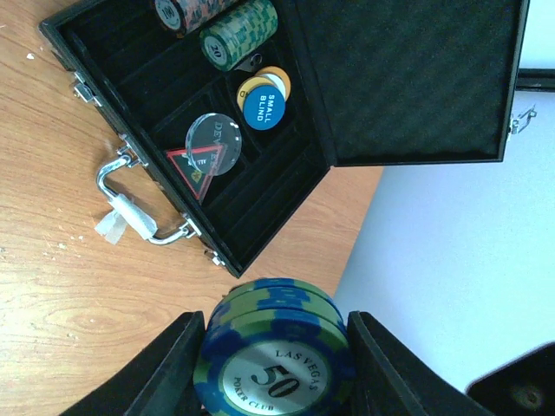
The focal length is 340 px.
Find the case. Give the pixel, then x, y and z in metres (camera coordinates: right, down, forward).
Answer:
(260, 208), at (-0.016, -0.002, 0.411)

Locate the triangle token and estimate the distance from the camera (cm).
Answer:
(191, 166), 33.7 cm

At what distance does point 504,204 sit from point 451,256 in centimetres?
13.0

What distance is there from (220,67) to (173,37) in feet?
0.159

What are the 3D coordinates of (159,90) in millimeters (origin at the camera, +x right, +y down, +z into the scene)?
(-100, -104, 294)

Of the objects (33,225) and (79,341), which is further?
(79,341)

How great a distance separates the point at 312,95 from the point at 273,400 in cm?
37.0

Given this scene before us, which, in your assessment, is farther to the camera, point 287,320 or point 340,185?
point 340,185

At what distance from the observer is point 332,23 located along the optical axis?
341mm

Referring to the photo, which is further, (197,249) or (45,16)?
(197,249)

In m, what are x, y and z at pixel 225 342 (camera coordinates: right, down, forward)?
(-0.011, 0.030, 0.077)

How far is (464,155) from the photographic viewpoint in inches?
15.94

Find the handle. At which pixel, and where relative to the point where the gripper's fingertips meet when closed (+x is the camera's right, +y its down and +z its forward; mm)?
(130, 208), offset (-128, -36, 203)

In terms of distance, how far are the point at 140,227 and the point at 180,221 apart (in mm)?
53

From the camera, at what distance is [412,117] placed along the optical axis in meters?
0.394

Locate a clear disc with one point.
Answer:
(217, 143)

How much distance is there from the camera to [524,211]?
0.583 metres

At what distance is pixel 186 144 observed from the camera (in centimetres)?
31.9

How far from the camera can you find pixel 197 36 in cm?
30.2

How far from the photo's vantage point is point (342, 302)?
2.403 feet

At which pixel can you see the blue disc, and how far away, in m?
[263,105], 0.364 m

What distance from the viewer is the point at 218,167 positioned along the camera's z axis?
34.7 cm
